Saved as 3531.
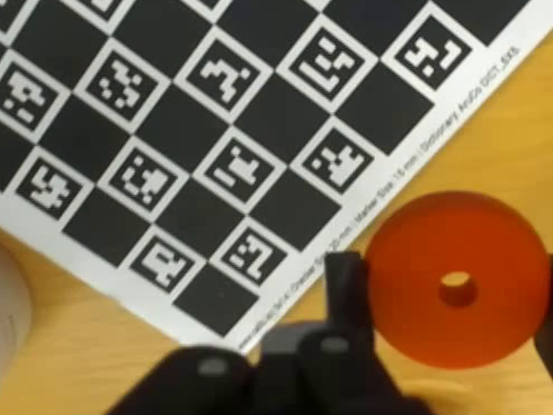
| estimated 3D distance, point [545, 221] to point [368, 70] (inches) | 3 |
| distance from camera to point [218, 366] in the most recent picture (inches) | 5 |
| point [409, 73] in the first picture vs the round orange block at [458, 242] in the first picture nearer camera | round orange block at [458, 242] in the first picture |
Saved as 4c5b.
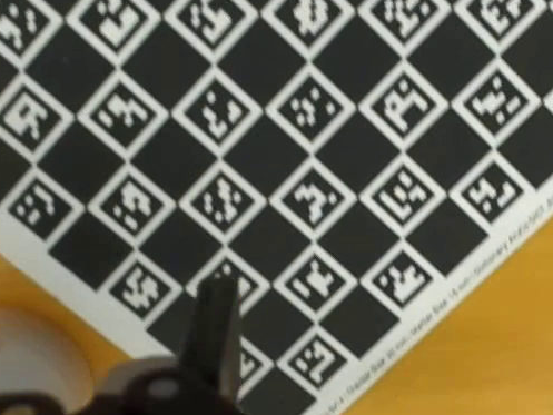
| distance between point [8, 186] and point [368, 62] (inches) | 5 |
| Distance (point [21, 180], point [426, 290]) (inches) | 5 |
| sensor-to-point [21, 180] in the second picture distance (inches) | 10 |
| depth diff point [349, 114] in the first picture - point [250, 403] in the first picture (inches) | 4 |
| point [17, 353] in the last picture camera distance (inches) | 10 |
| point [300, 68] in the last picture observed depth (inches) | 10 |
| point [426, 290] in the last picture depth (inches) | 10 |
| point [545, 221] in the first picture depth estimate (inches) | 9 |
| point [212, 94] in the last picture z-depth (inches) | 10 |
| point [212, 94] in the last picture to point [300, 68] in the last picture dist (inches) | 1 |
